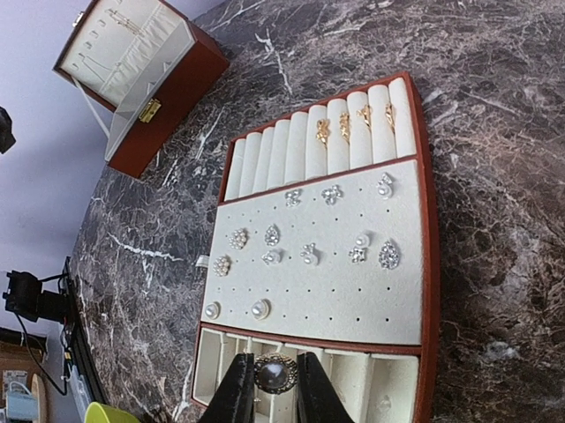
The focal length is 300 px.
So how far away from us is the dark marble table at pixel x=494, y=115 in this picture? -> Close to 13.3 centimeters.
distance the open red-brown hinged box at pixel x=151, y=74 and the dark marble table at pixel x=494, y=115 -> approx 53.3 centimeters
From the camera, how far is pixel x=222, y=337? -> Roughly 18.2 centimeters.
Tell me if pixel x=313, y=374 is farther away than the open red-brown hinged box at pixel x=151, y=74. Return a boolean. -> False
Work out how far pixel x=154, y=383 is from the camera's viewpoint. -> 25.3 centimeters from the camera.
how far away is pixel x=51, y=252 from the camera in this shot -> It's 65.7 centimeters away.
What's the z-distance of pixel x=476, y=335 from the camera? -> Maybe 11.0 centimeters.
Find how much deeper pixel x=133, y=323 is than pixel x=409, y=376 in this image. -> 20.8 centimeters farther.
